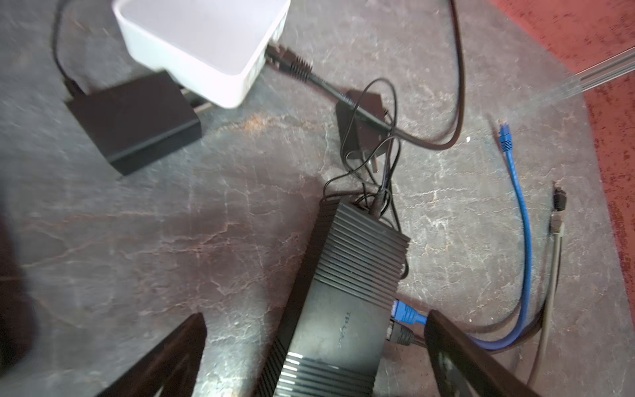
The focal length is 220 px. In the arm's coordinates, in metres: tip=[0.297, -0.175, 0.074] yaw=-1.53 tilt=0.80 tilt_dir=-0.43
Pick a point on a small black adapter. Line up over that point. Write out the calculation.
Small black adapter: at (140, 120)
Spot straight below the gripper: (271, 298)
Offset right in the picture: about -0.080 m
Offset up in the picture: about 0.091 m
Picture right, in the arm's axes = (cos(yaw), sin(yaw)) = (cos(-1.53), sin(-1.53)) = (0.041, -0.999)
Picture up, in the arm's axes = (-sin(yaw), cos(yaw)) = (0.999, 0.041)
Move = offset right * picture right + offset up * picture up = -0.080 * (0.041, -0.999) + 0.091 * (0.999, 0.041) = (0.088, 0.084) m
Goal = tip + move = (0.297, -0.175) + (0.088, 0.084) = (0.385, -0.091) m
Length of the move = sqrt(0.088^2 + 0.084^2) = 0.122 m
Lined up before the move (within 0.02 m)? 0.122 >= 0.02, so no
